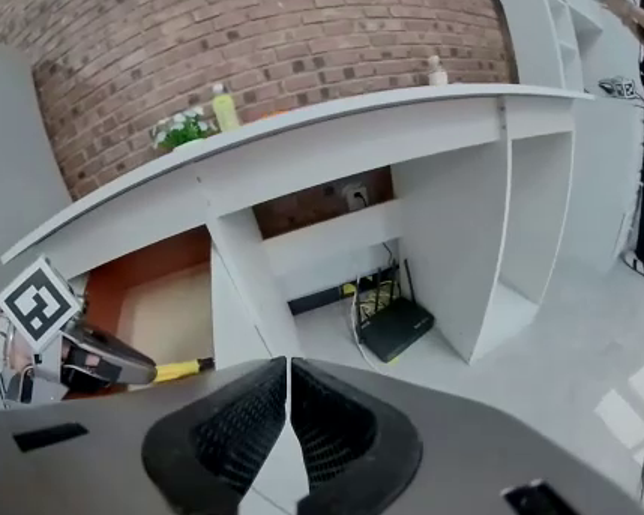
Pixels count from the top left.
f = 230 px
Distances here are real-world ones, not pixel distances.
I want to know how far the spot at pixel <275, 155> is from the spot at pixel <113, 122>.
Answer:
About 80.6 centimeters.
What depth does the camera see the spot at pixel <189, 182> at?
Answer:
About 24.2 centimeters.
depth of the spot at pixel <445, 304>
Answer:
About 70.0 centimeters.
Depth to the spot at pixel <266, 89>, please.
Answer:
About 64.6 centimeters.
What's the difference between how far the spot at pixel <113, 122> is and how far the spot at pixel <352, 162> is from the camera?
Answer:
About 23.5 centimeters.
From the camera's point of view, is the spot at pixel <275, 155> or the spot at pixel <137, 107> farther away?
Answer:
The spot at pixel <137, 107>.
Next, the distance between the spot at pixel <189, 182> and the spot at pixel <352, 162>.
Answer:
About 21.2 centimeters.
